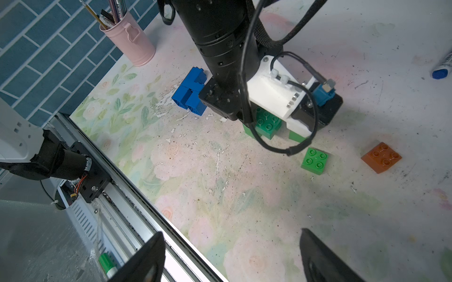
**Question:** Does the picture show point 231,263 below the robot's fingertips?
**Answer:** yes

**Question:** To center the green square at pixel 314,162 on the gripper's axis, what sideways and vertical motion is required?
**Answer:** right by 0.139 meters, down by 0.051 meters

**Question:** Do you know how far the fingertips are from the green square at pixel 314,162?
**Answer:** 0.218 meters

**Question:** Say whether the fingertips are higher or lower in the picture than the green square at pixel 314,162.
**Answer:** lower

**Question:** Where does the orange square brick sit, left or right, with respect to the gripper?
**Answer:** right

